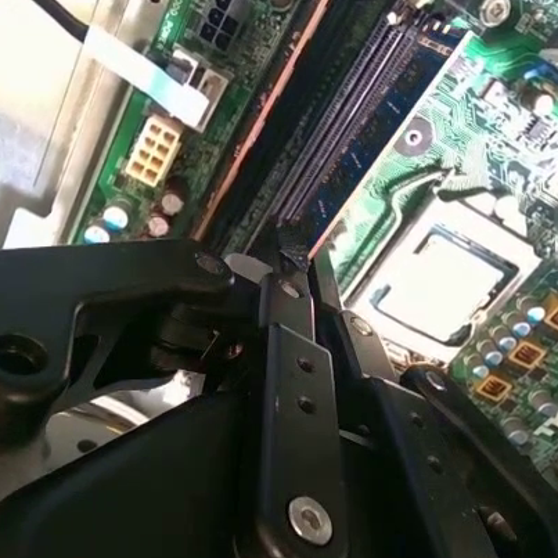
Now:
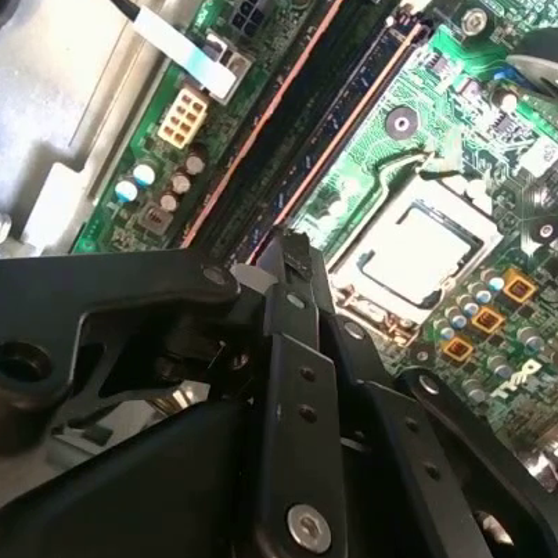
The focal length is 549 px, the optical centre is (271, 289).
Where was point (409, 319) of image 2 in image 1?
[435, 357]
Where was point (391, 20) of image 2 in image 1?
[393, 16]
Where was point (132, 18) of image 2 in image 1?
[81, 40]
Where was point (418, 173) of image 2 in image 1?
[437, 194]
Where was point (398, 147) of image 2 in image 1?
[410, 165]
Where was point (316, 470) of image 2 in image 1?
on the gripper
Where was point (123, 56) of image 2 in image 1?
[84, 80]
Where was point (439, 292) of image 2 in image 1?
[469, 327]
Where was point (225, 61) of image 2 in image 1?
[196, 81]
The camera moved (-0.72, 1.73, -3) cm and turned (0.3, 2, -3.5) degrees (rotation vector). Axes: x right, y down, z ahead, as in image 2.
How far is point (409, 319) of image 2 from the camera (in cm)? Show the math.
In image 1: (435, 357)
Lens distortion: small
Corrected for the turn = (435, 357) rotated by (-0.3, -2, 3.5) degrees = (410, 368)
Shift in y = 368 - 319 = 49 px
Pixels from centre = 368 - 289 = 79 px
Depth = (focal length * move down - pixels from centre * move ahead) / shift = (549 * 1.73 - 79 * (-3)) / 49 = (949.77 - (-237)) / 49 = 1186.77 / 49 = 24.2 cm
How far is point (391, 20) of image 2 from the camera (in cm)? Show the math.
In image 1: (393, 16)
Lens distortion: small
Corrected for the turn = (393, 16) rotated by (-0.3, -2, 3.5) degrees = (389, 29)
Shift in y = 29 - 20 = 9 px, too small to triangulate
Depth by eye: about 17.4 cm
